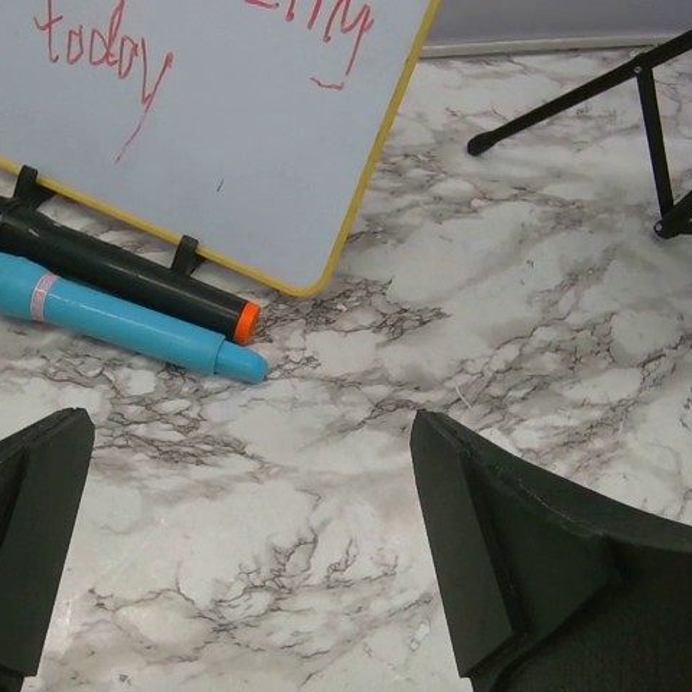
**Question:** In a top-bottom mirrored copy of this photo, which side shows the blue microphone at <3, 281>, right or left?
**Answer:** left

**Question:** Which vertical edge of the frame is not the closest one to the blue microphone at <3, 281>, right or left?
**Answer:** right

